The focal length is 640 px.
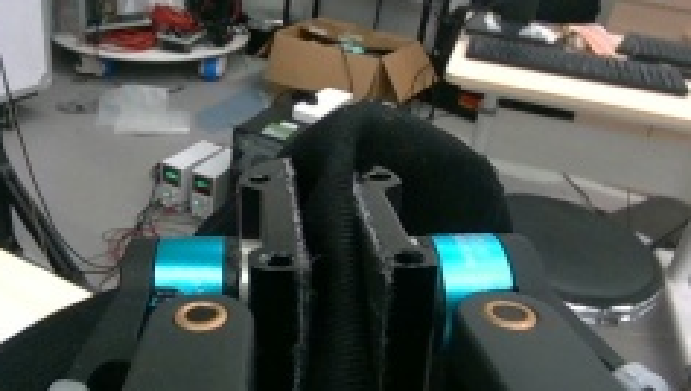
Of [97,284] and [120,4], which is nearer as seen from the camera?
[97,284]

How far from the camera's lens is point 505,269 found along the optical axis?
8.6 centimetres

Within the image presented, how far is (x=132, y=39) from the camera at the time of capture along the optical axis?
111.03 inches

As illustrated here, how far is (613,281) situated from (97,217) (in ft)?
4.576

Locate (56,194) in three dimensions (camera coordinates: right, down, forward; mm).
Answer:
(-910, -4, 1892)

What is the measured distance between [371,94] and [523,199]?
1.437 metres

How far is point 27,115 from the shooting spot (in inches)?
92.60

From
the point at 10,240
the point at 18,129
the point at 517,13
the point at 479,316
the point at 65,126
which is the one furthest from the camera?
the point at 65,126

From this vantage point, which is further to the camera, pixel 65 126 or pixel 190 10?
pixel 190 10

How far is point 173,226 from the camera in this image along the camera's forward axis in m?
1.827

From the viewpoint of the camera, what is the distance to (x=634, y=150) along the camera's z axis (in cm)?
173.2

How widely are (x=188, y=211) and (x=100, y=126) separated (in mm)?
734

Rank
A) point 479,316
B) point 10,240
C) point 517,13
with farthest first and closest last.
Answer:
point 517,13 > point 10,240 > point 479,316

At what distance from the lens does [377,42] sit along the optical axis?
9.231ft

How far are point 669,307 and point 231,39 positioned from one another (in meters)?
2.229

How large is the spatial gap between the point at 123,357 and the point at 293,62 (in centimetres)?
268.4

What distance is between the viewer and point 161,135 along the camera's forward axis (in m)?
2.348

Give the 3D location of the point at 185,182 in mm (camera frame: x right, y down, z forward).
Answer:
(-479, -39, 1844)

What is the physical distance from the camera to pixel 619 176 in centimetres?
177.2

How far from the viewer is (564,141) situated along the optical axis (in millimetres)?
1761

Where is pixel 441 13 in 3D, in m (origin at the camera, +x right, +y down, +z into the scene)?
(0.446, -0.870, 3.099)

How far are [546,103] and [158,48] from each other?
6.612 feet

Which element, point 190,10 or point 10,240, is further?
point 190,10
